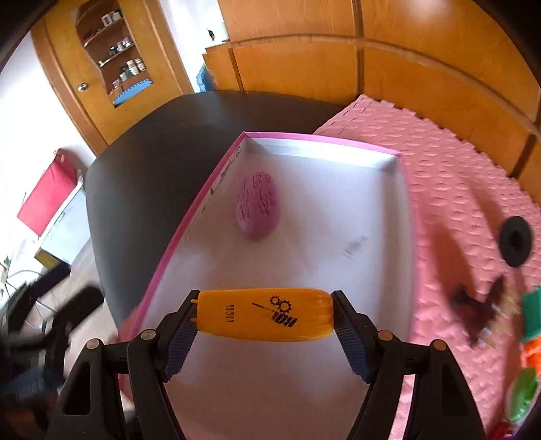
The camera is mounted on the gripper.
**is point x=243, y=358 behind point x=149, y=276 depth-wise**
no

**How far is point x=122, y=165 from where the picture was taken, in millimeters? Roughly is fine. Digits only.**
419

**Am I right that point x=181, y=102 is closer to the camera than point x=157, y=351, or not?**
no

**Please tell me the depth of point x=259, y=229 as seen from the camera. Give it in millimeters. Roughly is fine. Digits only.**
162

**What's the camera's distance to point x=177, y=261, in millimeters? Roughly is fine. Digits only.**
166

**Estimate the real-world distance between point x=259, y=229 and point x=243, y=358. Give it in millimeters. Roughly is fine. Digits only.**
99

